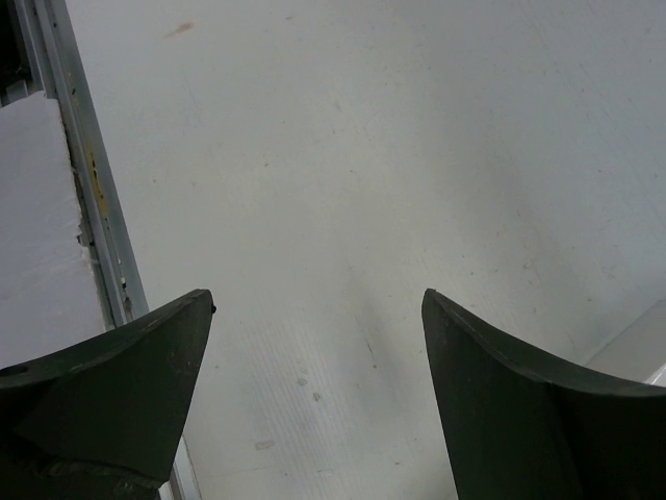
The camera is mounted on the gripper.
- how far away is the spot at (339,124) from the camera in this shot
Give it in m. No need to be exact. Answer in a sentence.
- The spot at (339,124) is at a depth of 0.34 m.
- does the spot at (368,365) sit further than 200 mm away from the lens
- yes
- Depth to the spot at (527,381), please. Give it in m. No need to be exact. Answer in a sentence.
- Along the camera's viewing axis, the spot at (527,381) is 0.07 m out.
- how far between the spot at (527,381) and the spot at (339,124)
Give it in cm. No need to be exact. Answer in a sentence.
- Measured point to point, the spot at (527,381) and the spot at (339,124) are 30 cm apart.
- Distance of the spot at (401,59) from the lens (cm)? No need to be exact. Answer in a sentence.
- In this image, the depth of the spot at (401,59) is roughly 35 cm.
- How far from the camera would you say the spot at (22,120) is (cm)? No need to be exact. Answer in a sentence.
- Seen from the camera, the spot at (22,120) lies at a depth of 39 cm.
